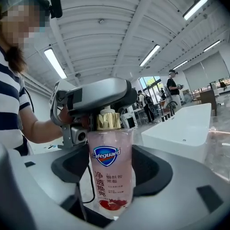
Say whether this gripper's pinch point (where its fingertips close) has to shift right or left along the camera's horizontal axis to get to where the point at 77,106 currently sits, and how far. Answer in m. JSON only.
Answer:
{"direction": "left", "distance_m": 0.034}

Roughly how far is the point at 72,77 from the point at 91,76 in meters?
0.88

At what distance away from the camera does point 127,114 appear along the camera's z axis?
9.166ft

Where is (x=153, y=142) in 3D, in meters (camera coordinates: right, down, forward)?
(0.476, 0.342, 0.758)

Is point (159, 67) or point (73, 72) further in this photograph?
point (159, 67)

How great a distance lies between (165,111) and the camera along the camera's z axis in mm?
3841

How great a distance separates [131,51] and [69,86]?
9.776ft

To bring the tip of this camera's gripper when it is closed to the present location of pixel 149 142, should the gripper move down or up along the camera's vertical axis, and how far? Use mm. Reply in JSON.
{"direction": "down", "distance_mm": 316}

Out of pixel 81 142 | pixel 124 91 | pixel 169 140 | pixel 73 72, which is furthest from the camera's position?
pixel 73 72

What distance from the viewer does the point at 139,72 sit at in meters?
3.69

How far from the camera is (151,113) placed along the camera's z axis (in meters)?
2.79

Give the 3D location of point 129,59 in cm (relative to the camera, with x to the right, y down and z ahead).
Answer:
(63.9, -230.4, 233.8)

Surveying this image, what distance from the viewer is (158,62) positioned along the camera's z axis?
2848 millimetres

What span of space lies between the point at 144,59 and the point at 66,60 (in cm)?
273.4

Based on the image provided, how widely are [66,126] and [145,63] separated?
413.6 cm

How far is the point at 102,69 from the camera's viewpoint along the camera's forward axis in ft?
8.39

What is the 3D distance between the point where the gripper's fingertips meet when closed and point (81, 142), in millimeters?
51

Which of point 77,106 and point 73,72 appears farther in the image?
point 73,72

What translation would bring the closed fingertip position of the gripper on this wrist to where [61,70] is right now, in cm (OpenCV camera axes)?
(-146.2, -128.9, 124.3)

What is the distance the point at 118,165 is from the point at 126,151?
21 millimetres

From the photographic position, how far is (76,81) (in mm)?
2546

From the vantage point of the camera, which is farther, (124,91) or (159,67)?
(159,67)

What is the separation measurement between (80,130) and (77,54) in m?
2.48

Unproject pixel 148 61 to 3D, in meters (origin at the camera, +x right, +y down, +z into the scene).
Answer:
(1.711, -2.656, 2.684)

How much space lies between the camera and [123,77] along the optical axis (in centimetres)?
349.2

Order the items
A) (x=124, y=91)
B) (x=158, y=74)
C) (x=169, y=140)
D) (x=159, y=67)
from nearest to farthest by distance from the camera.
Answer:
(x=124, y=91) < (x=169, y=140) < (x=159, y=67) < (x=158, y=74)

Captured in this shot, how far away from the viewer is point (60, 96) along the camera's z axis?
105 mm
